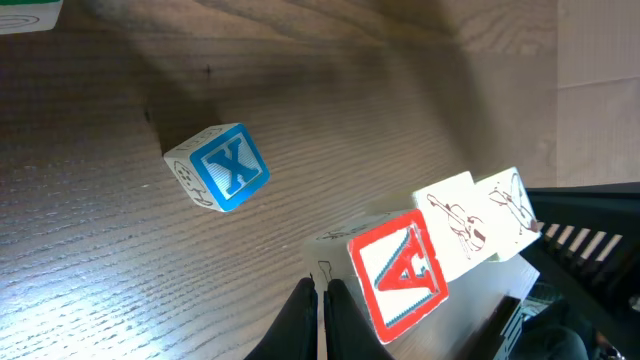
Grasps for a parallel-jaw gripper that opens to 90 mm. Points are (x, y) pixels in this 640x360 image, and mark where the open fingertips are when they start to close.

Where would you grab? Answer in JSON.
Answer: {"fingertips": [[145, 213], [262, 132]]}

